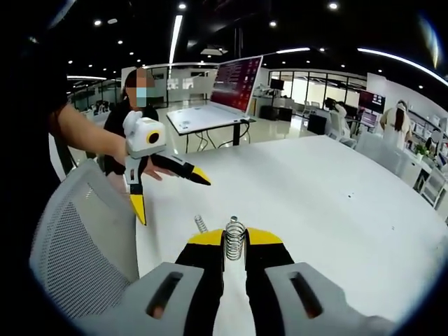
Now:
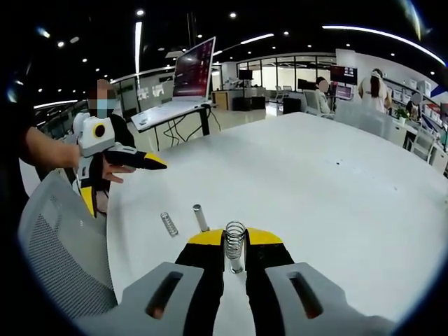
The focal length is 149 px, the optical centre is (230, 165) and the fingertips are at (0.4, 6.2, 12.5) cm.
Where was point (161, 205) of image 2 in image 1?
[195, 207]
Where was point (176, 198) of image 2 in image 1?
[209, 204]
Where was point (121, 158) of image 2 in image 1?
[168, 164]
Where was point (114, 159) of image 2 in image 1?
[160, 162]
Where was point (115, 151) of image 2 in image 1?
[164, 157]
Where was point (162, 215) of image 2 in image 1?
[196, 217]
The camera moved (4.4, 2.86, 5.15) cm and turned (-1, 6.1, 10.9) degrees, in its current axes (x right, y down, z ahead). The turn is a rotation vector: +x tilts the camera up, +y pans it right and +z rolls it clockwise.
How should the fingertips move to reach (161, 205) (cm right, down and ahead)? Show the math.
In image 1: (195, 207)
Lens distortion: too large to triangulate
Depth ≈ 28.1 cm
Right of the camera ≈ -14.4 cm
Down from the camera ≈ 8.4 cm
Offset = (right, down, depth) - fingertips = (-14.4, 8.4, 28.1) - (0.4, 6.2, 12.5) = (-14.8, 2.2, 15.6) cm
Would the fingertips close on that exact spot? no
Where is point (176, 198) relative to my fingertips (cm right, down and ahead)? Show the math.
In image 1: (209, 204)
Lens distortion: too large to triangulate
Depth ≈ 29.9 cm
Right of the camera ≈ -11.6 cm
Down from the camera ≈ 7.1 cm
Offset = (right, down, depth) - fingertips = (-11.6, 7.1, 29.9) - (0.4, 6.2, 12.5) = (-12.0, 0.9, 17.4) cm
Would the fingertips close on that exact spot? no
